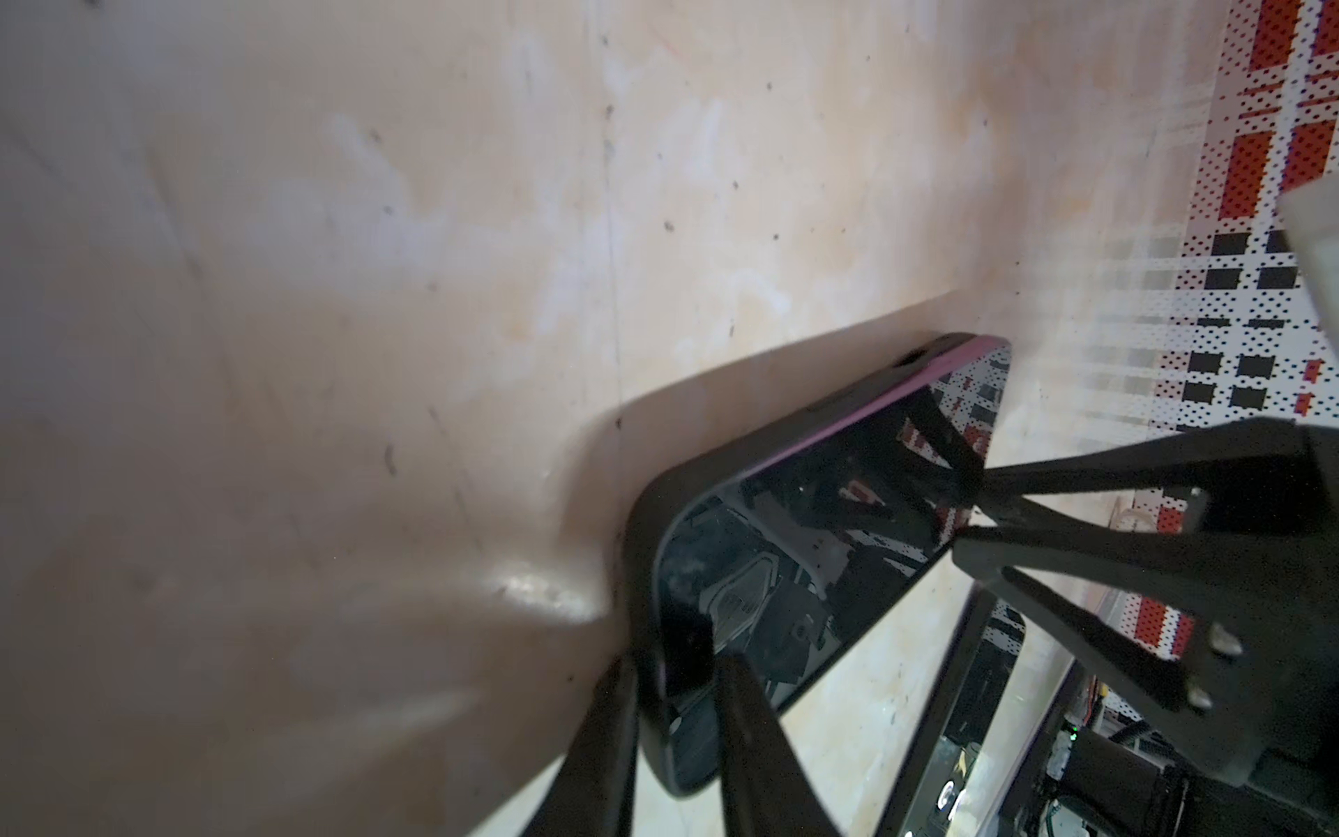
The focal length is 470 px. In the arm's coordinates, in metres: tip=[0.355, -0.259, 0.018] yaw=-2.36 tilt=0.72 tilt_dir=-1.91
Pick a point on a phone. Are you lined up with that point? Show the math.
Phone: pixel (788, 533)
Where the gripper would land if lowered vertically: (675, 686)
Offset right in the image ≈ 0.027 m
Offset up in the image ≈ 0.025 m
Image right, in the arm's axes = (cos(yaw), sin(yaw)) = (cos(-2.36), sin(-2.36)) = (-0.710, -0.704)
Image up, in the arm's axes = (-sin(yaw), cos(yaw)) = (0.704, -0.710)
Move = offset right · image right + offset up · image up = 0.027 · (-0.710, -0.704) + 0.025 · (0.704, -0.710) = (-0.002, -0.037) m
New position = tip + move = (0.355, -0.259) + (-0.002, -0.037) = (0.353, -0.296) m
Distance to move = √((-0.002)² + (-0.037)²) = 0.037 m
Lined up (within 0.02 m)? 0.037 ≥ 0.02, so no
